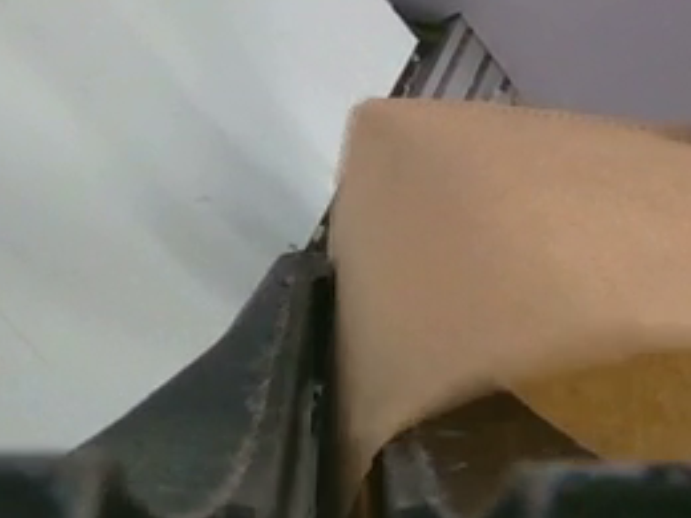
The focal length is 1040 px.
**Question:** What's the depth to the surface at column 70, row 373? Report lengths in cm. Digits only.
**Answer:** 54.2

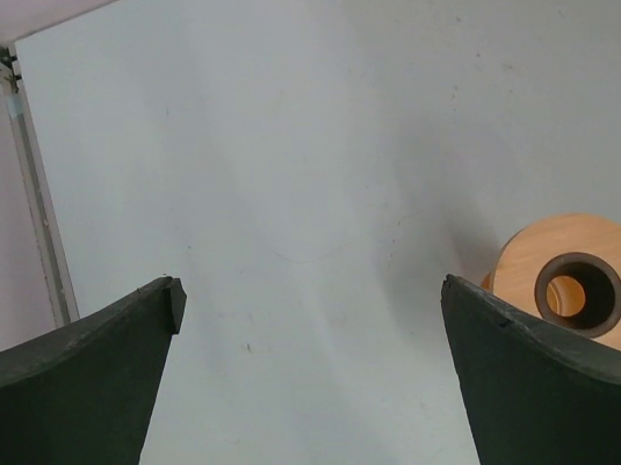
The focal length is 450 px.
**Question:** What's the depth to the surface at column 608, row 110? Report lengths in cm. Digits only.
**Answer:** 48.0

